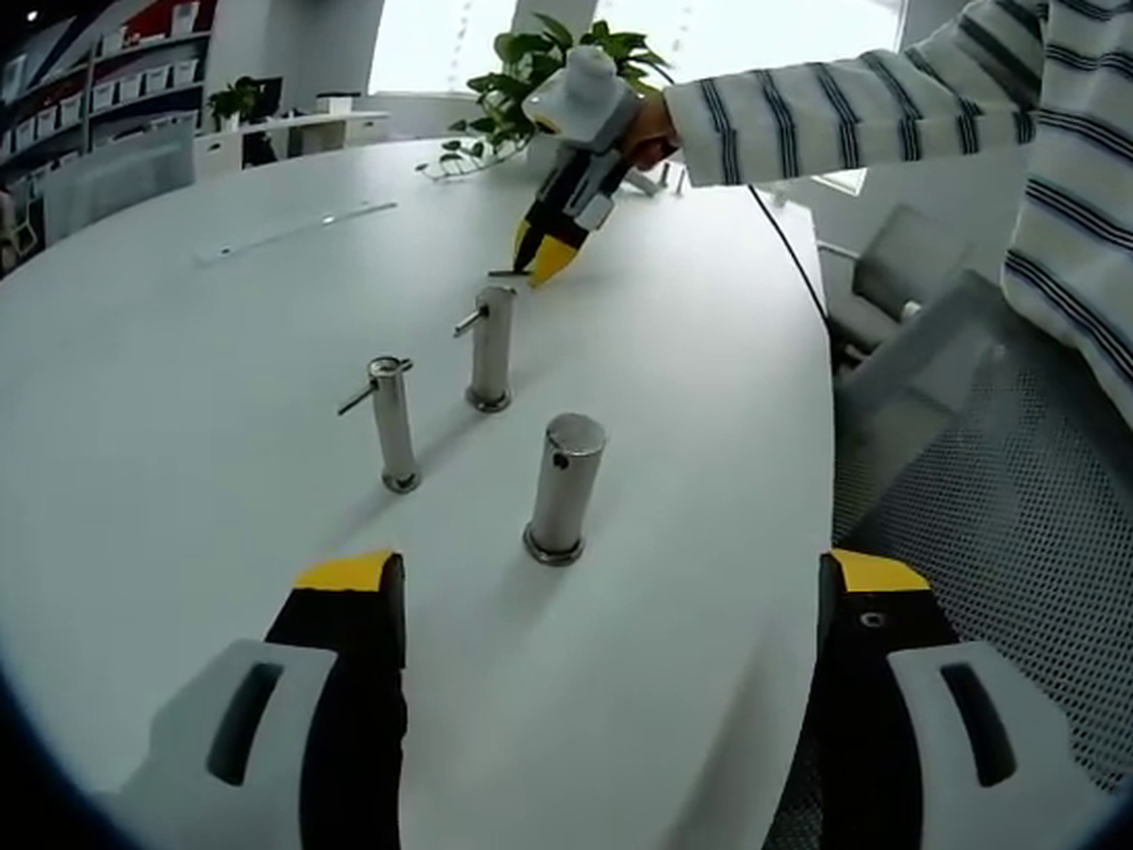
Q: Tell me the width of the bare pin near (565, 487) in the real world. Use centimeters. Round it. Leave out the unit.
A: 2
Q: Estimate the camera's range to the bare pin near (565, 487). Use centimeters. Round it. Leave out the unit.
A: 14
